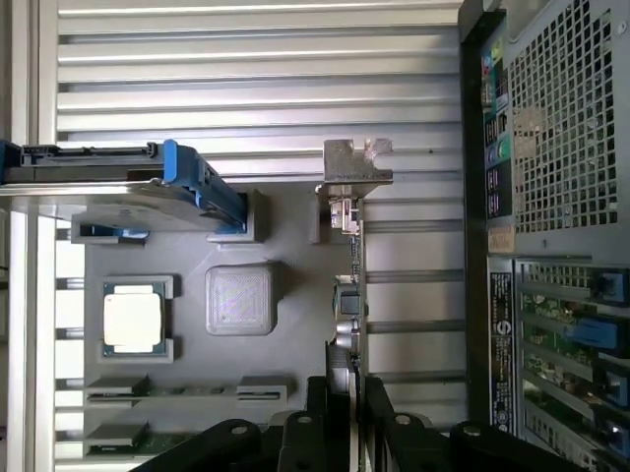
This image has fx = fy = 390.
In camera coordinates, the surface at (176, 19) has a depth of 316 mm.
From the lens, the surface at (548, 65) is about 210 mm away.
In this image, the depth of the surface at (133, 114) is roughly 313 mm.
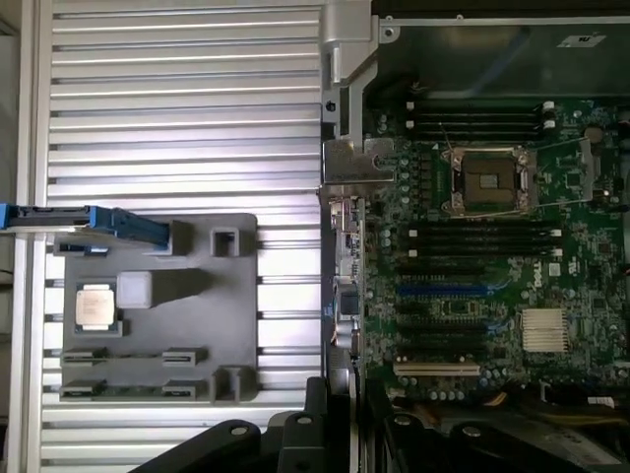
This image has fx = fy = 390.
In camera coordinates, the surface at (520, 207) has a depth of 412 mm.
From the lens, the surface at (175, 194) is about 448 mm away.
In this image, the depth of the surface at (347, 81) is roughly 283 mm.
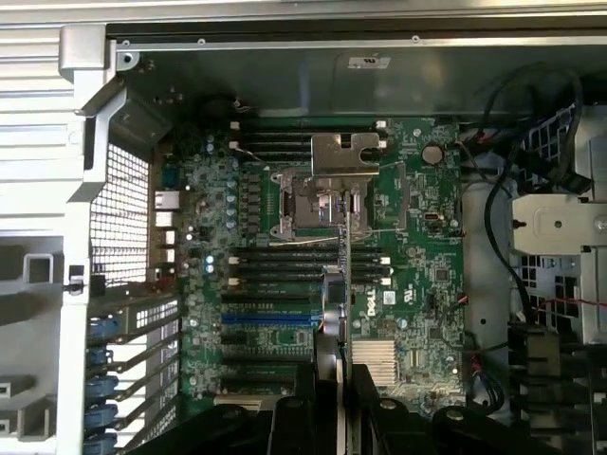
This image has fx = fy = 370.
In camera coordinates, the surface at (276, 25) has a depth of 244 mm.
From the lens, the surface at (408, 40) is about 243 mm away.
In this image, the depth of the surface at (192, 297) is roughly 382 mm.
